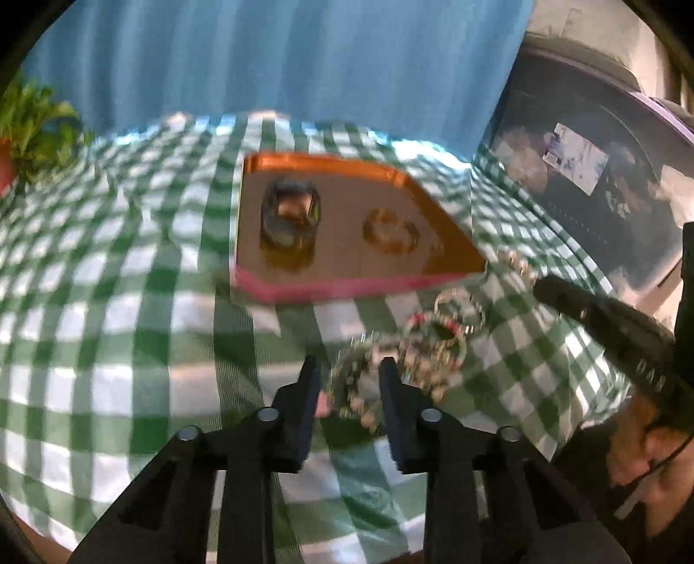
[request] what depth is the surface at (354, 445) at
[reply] ~13.5 cm.
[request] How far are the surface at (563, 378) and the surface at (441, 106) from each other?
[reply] ~57.1 cm.
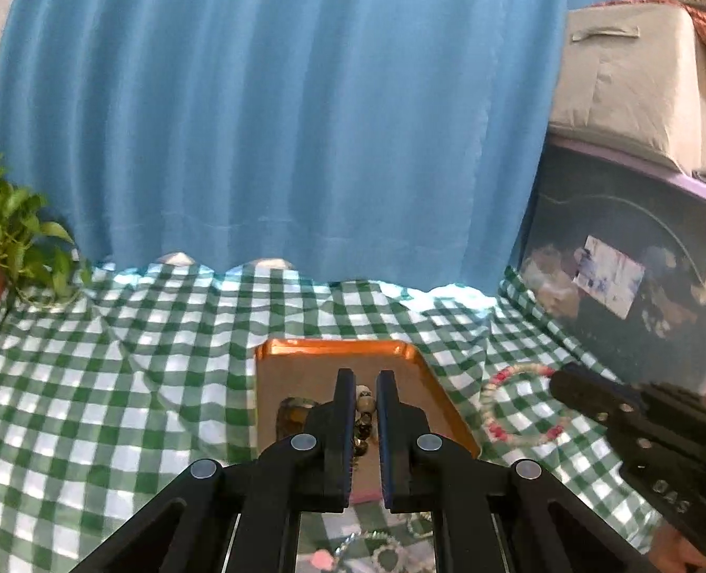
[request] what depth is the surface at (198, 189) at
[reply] ~52.5 cm.
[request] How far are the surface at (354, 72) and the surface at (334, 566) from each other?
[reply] ~64.7 cm.
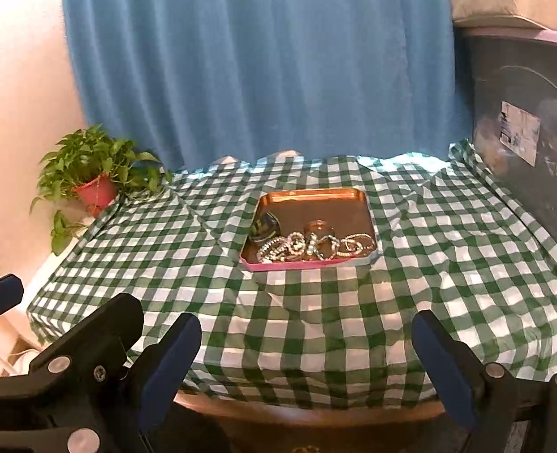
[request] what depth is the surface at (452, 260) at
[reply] ~41.2 cm.
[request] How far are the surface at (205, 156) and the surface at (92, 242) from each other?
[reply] ~45.8 cm.
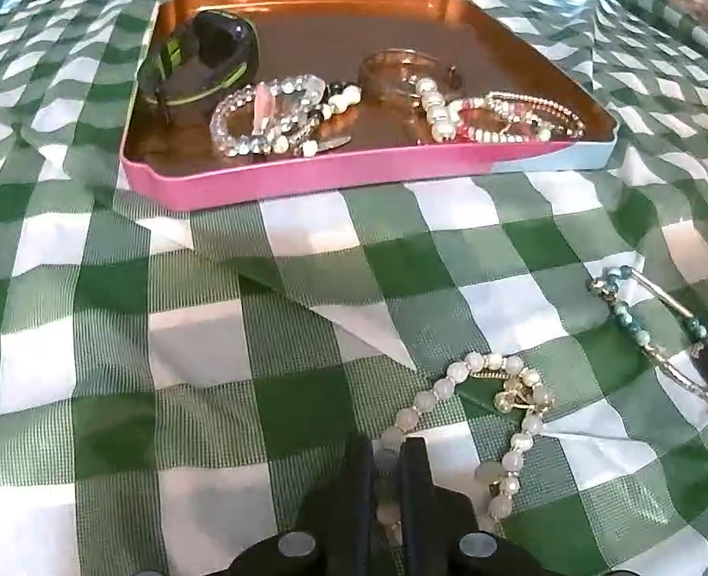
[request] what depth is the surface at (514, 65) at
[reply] ~30.1 cm.
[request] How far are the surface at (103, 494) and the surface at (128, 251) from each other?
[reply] ~8.9 cm.
